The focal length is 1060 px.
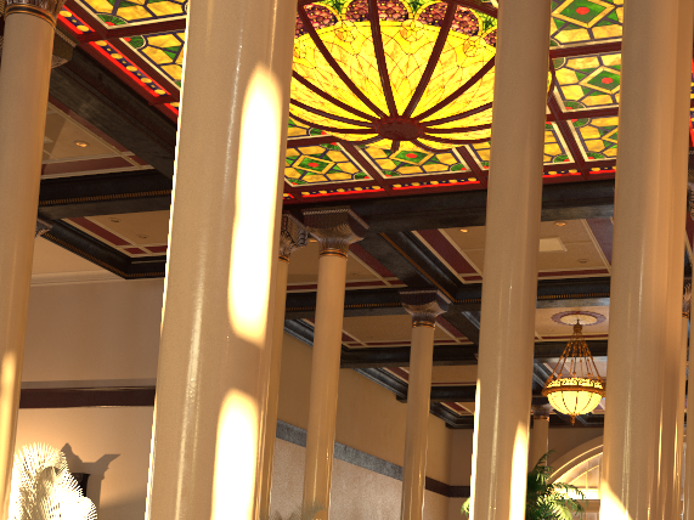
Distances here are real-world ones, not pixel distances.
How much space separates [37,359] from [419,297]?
6.74 m

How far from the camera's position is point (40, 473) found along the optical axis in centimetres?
917

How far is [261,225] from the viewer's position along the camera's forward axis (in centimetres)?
352

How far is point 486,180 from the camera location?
43.7 ft

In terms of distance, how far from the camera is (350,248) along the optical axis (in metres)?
16.2

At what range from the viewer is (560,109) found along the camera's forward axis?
11.5 meters

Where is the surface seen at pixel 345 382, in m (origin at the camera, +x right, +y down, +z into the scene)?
(-0.04, 2.60, 23.06)

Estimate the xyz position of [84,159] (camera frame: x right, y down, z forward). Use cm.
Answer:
(-316, -112, 1384)

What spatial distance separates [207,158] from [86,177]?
442 inches

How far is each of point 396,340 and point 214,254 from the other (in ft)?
59.0

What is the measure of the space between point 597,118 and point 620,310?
18.4 ft

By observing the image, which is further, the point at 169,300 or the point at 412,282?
the point at 412,282

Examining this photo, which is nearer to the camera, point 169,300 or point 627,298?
point 169,300

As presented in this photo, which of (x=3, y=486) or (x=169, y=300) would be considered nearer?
(x=169, y=300)

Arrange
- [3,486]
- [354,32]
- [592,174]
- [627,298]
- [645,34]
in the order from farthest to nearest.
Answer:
[592,174]
[354,32]
[3,486]
[645,34]
[627,298]

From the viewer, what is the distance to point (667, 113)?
22.0 feet

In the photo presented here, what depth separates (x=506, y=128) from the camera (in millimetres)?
7023

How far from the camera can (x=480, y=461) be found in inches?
252

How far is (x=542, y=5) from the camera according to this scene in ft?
23.9

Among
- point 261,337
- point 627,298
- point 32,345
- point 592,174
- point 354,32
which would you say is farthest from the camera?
point 32,345

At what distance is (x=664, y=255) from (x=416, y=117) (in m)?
4.57

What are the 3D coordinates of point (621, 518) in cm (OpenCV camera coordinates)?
(161, 147, 592)

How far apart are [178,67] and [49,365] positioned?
870cm
